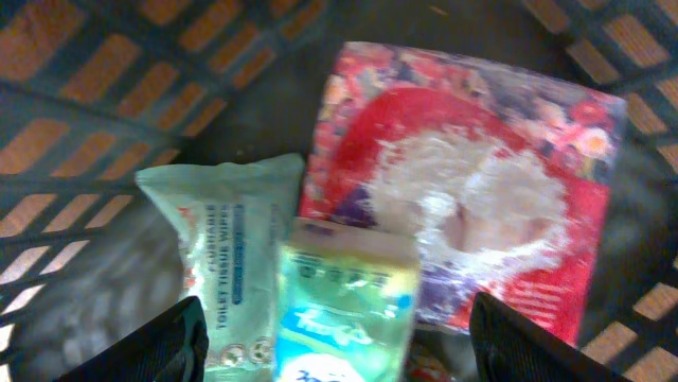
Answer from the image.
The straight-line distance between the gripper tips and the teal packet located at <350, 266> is 1.0 inches.
